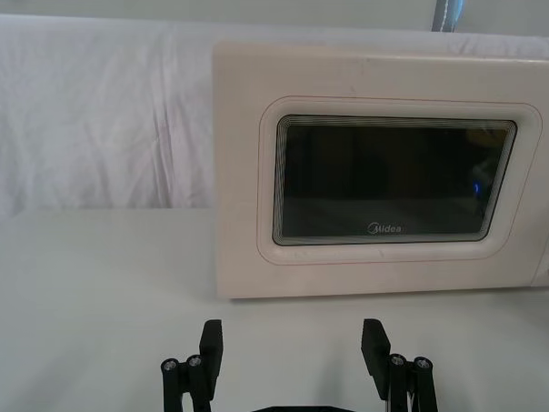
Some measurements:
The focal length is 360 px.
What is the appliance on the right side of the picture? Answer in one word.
Microwave
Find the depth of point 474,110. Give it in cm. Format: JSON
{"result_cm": 32}
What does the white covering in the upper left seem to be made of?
Thin, wrinkled fabric
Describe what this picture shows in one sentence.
A pale Midea microwave with a dark window sits on a white surface in front of a white cloth, with two black gripper fingers at the bottom edge.
